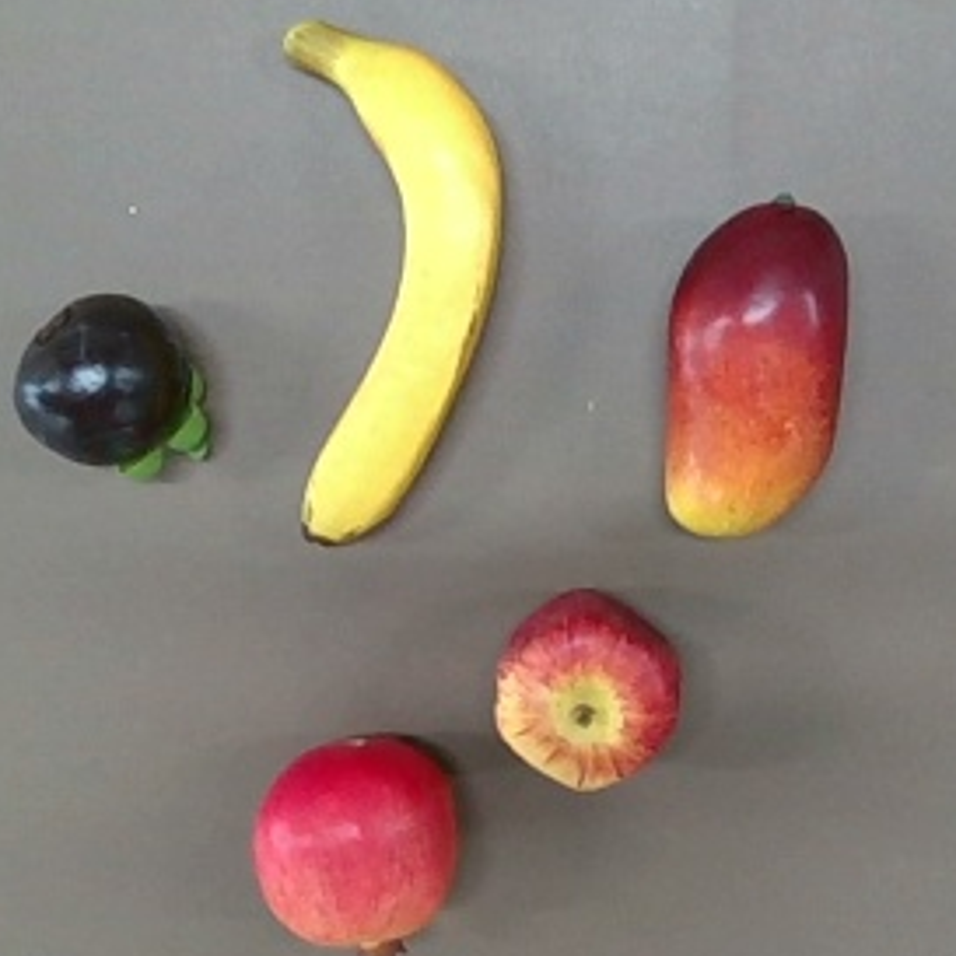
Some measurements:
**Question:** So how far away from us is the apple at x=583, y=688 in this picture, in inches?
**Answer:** 19.0 inches

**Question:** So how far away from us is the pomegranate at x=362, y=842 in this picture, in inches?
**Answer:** 19.4 inches

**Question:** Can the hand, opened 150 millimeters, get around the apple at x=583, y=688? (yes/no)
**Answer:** Yes

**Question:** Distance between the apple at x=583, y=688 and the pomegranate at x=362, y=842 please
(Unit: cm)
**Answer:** 9.9 centimeters

